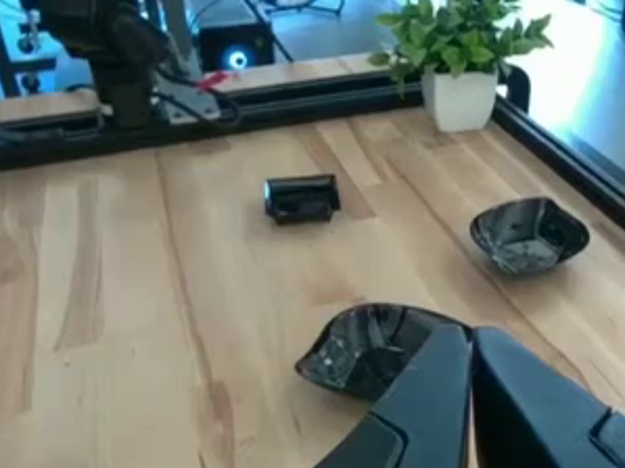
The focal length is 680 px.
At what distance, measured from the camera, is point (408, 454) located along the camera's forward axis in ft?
0.211

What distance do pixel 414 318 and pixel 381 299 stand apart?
0.200 feet

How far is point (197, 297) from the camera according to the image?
50.6 cm

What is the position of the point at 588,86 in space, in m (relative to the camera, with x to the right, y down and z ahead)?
(1.260, -0.678, 2.971)

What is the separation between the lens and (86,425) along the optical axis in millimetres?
414

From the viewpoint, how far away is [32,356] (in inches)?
18.40

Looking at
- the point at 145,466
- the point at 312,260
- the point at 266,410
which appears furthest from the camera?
the point at 312,260

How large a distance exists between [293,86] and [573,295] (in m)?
0.435

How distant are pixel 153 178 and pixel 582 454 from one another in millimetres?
627

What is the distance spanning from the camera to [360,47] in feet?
11.060

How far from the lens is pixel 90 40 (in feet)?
2.133

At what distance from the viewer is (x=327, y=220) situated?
1.895 ft

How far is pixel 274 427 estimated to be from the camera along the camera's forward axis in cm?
39.8

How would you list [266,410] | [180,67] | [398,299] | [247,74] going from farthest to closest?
[247,74], [180,67], [398,299], [266,410]

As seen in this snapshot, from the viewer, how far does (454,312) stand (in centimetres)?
46.8

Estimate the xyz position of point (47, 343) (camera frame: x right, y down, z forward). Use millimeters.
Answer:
(-171, 72, 476)

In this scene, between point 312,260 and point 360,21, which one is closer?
point 312,260

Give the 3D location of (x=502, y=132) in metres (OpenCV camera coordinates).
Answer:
(0.200, -0.107, 0.698)

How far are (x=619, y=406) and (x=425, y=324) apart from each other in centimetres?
12.7

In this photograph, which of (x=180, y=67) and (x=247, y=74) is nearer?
(x=180, y=67)

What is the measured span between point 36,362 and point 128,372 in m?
0.063

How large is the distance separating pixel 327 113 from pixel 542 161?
0.787 feet

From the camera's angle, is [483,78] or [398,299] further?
[483,78]
